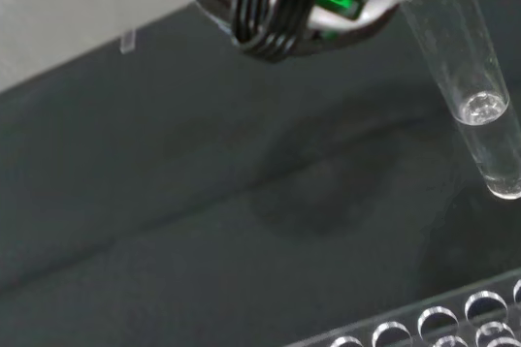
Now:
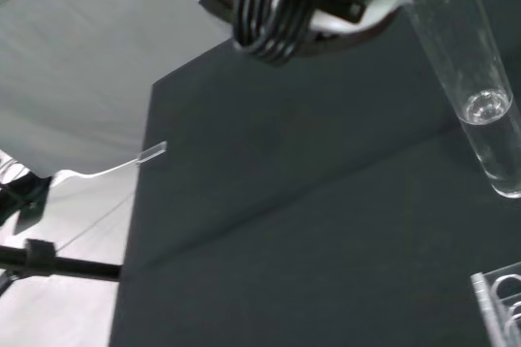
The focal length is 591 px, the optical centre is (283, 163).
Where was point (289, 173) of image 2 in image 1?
[96, 222]
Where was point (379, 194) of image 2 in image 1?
[181, 252]
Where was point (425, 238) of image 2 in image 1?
[216, 305]
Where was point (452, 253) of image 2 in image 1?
[240, 323]
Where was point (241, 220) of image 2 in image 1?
[35, 272]
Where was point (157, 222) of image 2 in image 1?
out of view
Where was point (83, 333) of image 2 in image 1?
out of view
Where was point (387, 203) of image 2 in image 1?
[187, 262]
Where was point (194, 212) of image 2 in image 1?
out of view
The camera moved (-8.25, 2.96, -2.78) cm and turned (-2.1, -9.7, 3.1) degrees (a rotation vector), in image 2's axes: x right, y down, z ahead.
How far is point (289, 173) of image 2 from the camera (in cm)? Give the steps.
In image 1: (96, 222)
Lens distortion: small
With the camera's turn undone = (96, 222) rotated by (2.1, 9.7, -3.1) degrees = (205, 205)
Shift in x = 205 − 289 = -84 px
Pixels from centre = 205 − 283 = -78 px
Depth = (focal length × move right − pixels from centre × move ahead) ÷ shift = (591 × (-8.25) − (-78) × (-2.78)) ÷ (-84) = (-4875.75 − 216.84) ÷ (-84) = -5092.59 ÷ (-84) = 60.6 cm
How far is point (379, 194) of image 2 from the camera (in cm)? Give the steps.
In image 1: (181, 252)
Lens distortion: small
With the camera's turn undone = (181, 252) rotated by (2.1, 9.7, -3.1) degrees = (287, 231)
Shift in x = 287 − 379 = -92 px
Pixels from centre = 287 − 283 = 4 px
Depth = (focal length × move right − pixels from centre × move ahead) ÷ shift = (591 × (-8.25) − 4 × (-2.78)) ÷ (-92) = (-4875.75 − (-11.12)) ÷ (-92) = -4864.63 ÷ (-92) = 52.9 cm
